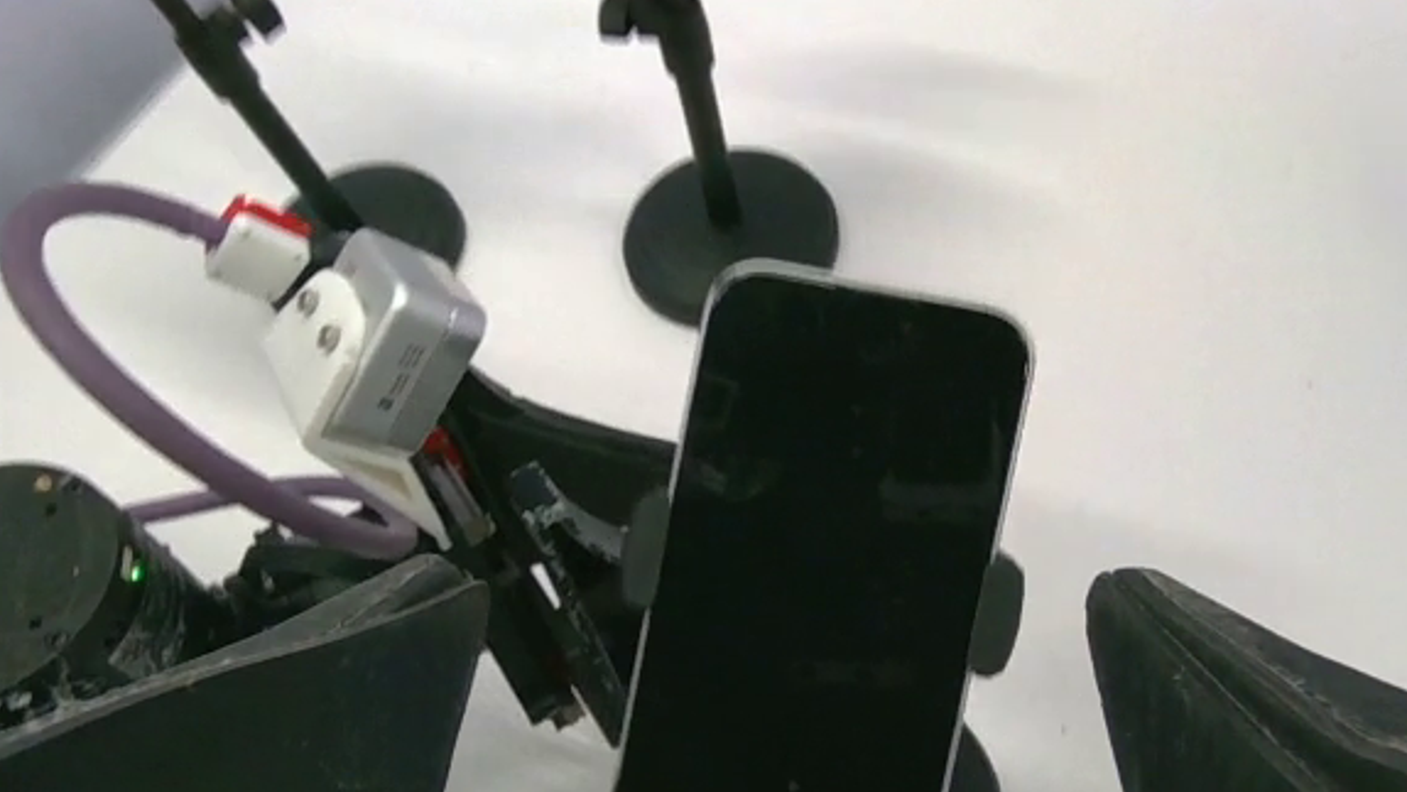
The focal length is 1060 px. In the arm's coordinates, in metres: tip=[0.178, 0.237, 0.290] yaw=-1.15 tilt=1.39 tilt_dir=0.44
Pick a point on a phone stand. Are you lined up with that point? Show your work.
Phone stand: at (739, 207)
Going straight down, the gripper lands at: (836, 743)
Error right in the picture ≈ -0.059 m
Error up in the picture ≈ 0.317 m
Picture right, in the arm's axes = (cos(yaw), sin(yaw)) = (cos(-1.15), sin(-1.15)) = (0.408, -0.913)
Picture up, in the arm's axes = (-sin(yaw), cos(yaw)) = (0.913, 0.408)
Move = error right × picture right + error up × picture up = -0.059 × (0.408, -0.913) + 0.317 × (0.913, 0.408) = (0.265, 0.183) m
New position = tip + move = (0.178, 0.237) + (0.265, 0.183) = (0.443, 0.420) m
Distance to move = √(0.265² + 0.183²) = 0.322 m
Lined up (within 0.02 m)? 0.322 ≥ 0.02, so no
